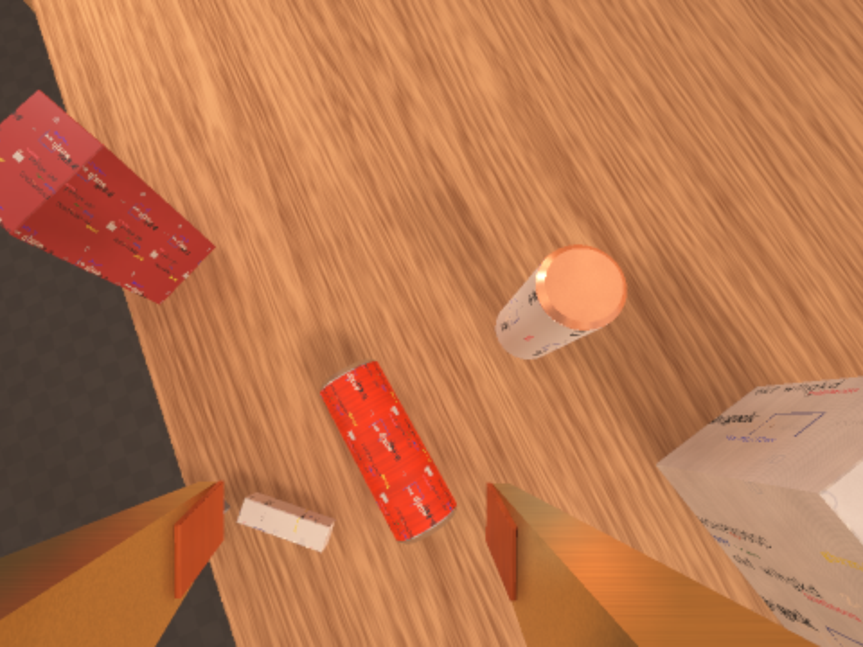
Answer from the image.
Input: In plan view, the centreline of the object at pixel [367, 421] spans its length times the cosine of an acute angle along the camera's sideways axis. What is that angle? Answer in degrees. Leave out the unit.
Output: 60
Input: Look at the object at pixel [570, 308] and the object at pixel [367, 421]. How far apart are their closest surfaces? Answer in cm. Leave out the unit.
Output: 10
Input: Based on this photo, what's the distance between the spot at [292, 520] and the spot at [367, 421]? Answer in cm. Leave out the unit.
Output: 10
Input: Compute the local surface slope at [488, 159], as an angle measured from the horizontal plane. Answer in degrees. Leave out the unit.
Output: 0
